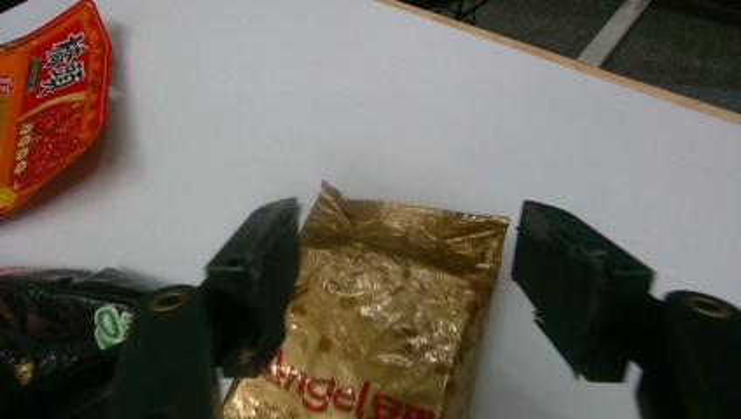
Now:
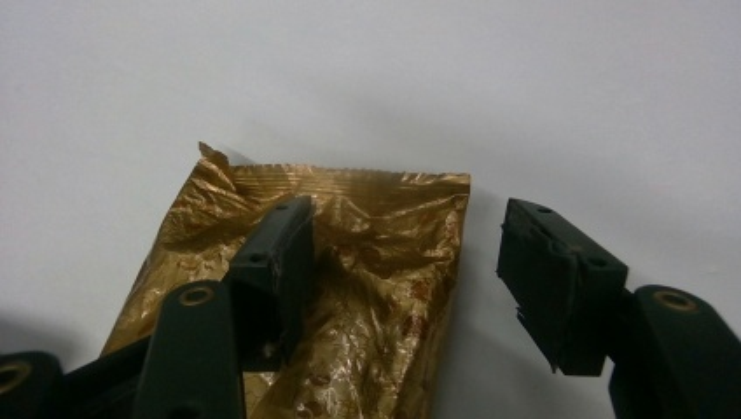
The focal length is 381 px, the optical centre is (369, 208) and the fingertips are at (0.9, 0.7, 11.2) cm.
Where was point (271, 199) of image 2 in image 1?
[367, 223]
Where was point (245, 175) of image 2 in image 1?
[351, 206]
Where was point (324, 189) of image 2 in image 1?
[404, 219]
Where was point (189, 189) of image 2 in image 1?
[316, 211]
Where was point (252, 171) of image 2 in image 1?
[356, 204]
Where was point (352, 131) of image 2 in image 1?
[427, 183]
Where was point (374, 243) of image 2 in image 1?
[440, 257]
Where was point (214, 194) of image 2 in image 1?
[331, 216]
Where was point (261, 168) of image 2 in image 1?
[362, 202]
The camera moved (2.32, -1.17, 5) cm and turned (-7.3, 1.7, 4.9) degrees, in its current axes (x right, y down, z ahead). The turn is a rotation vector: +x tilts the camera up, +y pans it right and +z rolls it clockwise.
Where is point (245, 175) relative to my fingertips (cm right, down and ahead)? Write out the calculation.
In image 1: (351, 206)
Lens distortion: small
Corrected for the turn = (351, 206) rotated by (7.3, -1.7, -4.9) degrees = (337, 159)
Shift in x = 337 - 245 = 92 px
Pixels from centre = 337 - 369 = -32 px
Depth = (focal length × move right - pixels from centre × move ahead) / shift = (381 × 2.32 - (-32) × 5) / 92 = (883.92 - (-160)) / 92 = 1043.92 / 92 = 11.3 cm
Right of the camera = (x - centre x) × depth / focal length = (245 - 369) × 11.3 / 381 = -3.7 cm
Down from the camera = (y - centre y) × depth / focal length = (175 - 208) × 11.3 / 381 = -1.0 cm
Offset = (right, down, depth) - fingertips = (-3.7, -1.0, 11.3) - (0.9, 0.7, 11.2) = (-4.6, -1.7, 0.1) cm
Between the fingers? maybe
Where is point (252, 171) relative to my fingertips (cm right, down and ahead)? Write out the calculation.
In image 1: (356, 204)
Lens distortion: small
Corrected for the turn = (356, 204) rotated by (7.3, -1.7, -4.9) degrees = (342, 157)
Shift in x = 342 - 252 = 90 px
Pixels from centre = 342 - 369 = -27 px
Depth = (focal length × move right - pixels from centre × move ahead) / shift = (381 × 2.32 - (-27) × 5) / 90 = (883.92 - (-135)) / 90 = 1018.92 / 90 = 11.3 cm
Right of the camera = (x - centre x) × depth / focal length = (252 - 369) × 11.3 / 381 = -3.5 cm
Down from the camera = (y - centre y) × depth / focal length = (171 - 208) × 11.3 / 381 = -1.1 cm
Offset = (right, down, depth) - fingertips = (-3.5, -1.1, 11.3) - (0.9, 0.7, 11.2) = (-4.4, -1.8, 0.1) cm
Between the fingers? maybe
